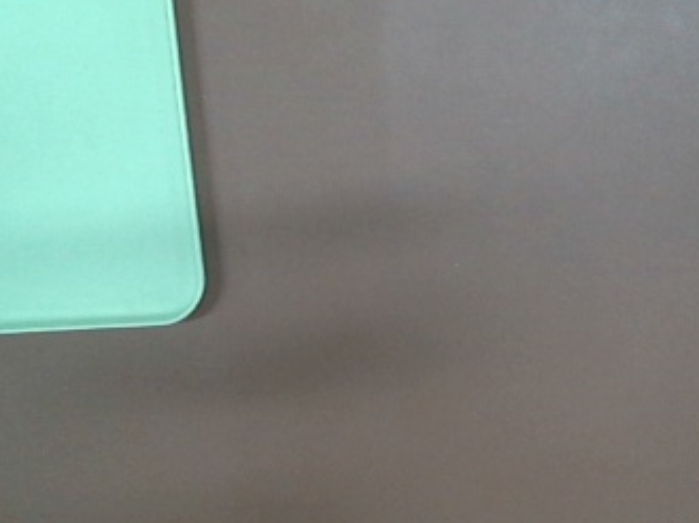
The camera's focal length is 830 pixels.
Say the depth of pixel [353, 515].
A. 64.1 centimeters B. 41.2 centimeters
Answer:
A
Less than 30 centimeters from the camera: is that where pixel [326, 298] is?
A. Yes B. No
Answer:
B
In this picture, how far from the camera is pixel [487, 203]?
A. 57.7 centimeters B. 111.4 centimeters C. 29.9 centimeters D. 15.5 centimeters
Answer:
A
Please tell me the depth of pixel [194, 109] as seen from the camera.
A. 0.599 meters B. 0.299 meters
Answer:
A
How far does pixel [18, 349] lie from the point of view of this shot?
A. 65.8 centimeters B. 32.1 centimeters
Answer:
A
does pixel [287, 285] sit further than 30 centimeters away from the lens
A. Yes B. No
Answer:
A
